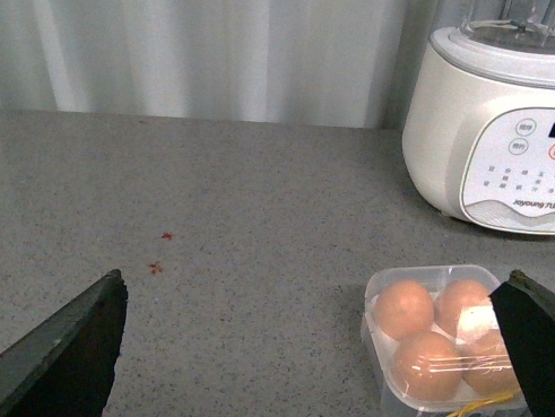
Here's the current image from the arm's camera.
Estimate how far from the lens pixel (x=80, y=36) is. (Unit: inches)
25.0 inches

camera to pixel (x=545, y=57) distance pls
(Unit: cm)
41.1 centimeters

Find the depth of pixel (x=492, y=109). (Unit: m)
0.397 meters

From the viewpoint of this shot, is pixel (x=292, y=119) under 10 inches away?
no

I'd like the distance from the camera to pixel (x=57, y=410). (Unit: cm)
7.2 centimeters

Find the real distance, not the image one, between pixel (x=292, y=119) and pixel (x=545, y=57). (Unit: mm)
360 millimeters

